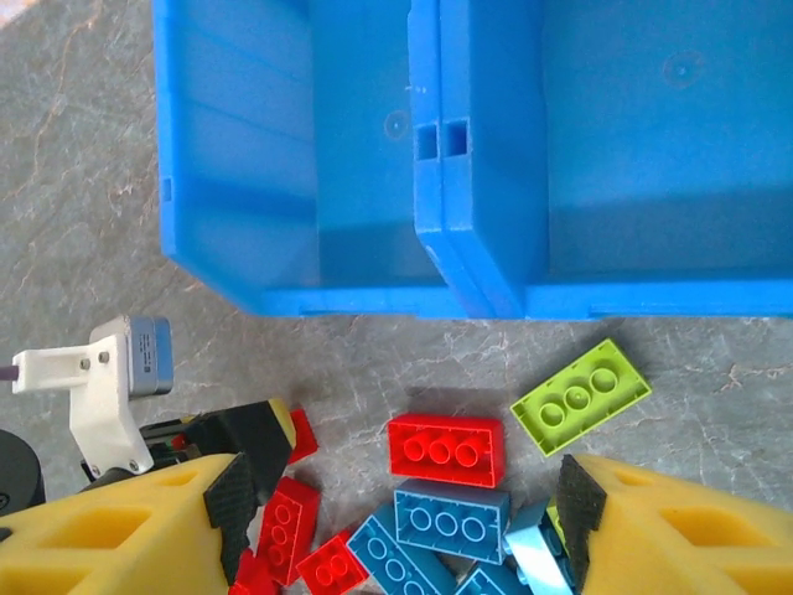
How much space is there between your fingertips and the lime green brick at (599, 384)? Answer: 18.0 cm in a straight line.
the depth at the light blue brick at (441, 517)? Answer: Roughly 27.3 cm from the viewpoint.
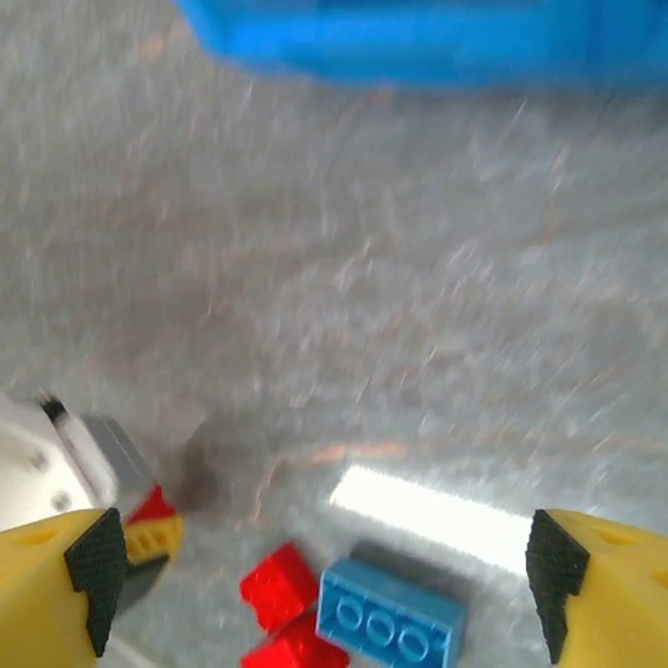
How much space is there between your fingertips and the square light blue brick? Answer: 17.8 cm in a straight line.
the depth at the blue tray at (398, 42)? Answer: Roughly 18.3 cm from the viewpoint.
